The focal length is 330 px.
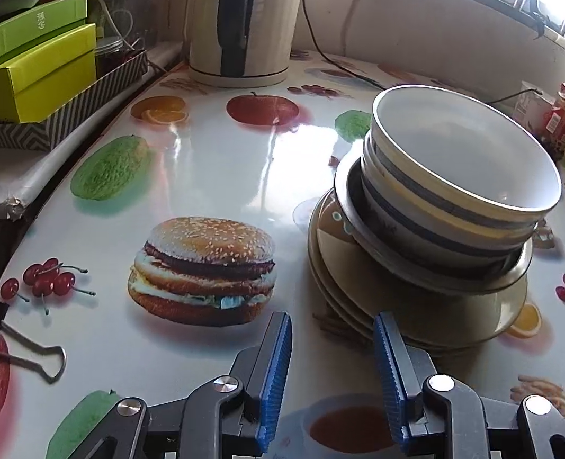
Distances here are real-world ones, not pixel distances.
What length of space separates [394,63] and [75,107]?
56.4cm

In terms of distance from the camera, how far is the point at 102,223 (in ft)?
0.718

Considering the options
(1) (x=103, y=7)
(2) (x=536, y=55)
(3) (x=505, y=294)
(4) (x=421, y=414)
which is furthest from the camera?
(2) (x=536, y=55)

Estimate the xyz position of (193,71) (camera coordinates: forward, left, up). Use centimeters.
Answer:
(39.9, 12.8, 21.4)

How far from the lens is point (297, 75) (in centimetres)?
45.4

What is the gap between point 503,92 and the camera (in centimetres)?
55.5

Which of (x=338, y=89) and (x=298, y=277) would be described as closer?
(x=298, y=277)

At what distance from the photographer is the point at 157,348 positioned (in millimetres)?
163

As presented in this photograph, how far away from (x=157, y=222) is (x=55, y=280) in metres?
0.087

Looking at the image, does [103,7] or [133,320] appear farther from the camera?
[103,7]

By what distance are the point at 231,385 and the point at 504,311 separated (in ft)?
0.542

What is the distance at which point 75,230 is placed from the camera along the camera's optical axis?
0.693 ft

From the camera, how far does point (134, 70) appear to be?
395mm

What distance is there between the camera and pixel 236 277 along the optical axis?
201mm

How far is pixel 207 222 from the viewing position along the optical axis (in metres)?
0.229

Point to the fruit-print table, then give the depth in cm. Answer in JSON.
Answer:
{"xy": [226, 149], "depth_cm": 29.2}

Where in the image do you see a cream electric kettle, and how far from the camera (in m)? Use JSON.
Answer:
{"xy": [247, 1], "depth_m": 0.270}

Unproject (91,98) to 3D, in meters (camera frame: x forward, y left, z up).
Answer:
(0.320, 0.235, 0.156)

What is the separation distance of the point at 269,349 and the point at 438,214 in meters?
0.087

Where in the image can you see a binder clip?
(30, 356)
